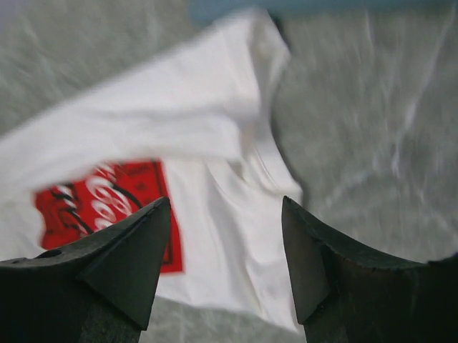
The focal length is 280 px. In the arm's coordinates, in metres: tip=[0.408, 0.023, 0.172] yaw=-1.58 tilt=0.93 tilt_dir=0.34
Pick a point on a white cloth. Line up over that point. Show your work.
White cloth: pixel (189, 108)
Spot straight below the gripper: (293, 185)
Gap right in the image: about -0.121 m
Gap up in the image: about 0.087 m
Image right, in the arm's axes = (cos(yaw), sin(yaw)) = (cos(-1.58), sin(-1.58)) = (-0.009, -1.000)
Image up, in the arm's axes = (-sin(yaw), cos(yaw)) = (1.000, -0.009)
Move = gap right * image right + gap up * image up = -0.121 * (-0.009, -1.000) + 0.087 * (1.000, -0.009) = (0.088, 0.120) m
Target = tip + move = (0.408, 0.023) + (0.088, 0.120) = (0.496, 0.143) m
Distance to move = sqrt(0.088^2 + 0.120^2) = 0.149 m
Lined up already (within 0.02 m)? 0.149 >= 0.02, so no
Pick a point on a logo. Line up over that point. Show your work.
Logo: pixel (76, 209)
Spot straight below the gripper: (293, 185)
Gap right in the image: about -0.323 m
Gap up in the image: about -0.045 m
Image right, in the arm's axes = (cos(yaw), sin(yaw)) = (cos(-1.58), sin(-1.58)) = (-0.009, -1.000)
Image up, in the arm's axes = (-sin(yaw), cos(yaw)) = (1.000, -0.009)
Move = gap right * image right + gap up * image up = -0.323 * (-0.009, -1.000) + (-0.045) * (1.000, -0.009) = (-0.042, 0.323) m
Target = tip + move = (0.408, 0.023) + (-0.042, 0.323) = (0.366, 0.346) m
Distance to move = sqrt((-0.042)^2 + 0.323^2) = 0.326 m
Lined up already (within 0.02 m)? 0.326 >= 0.02, so no
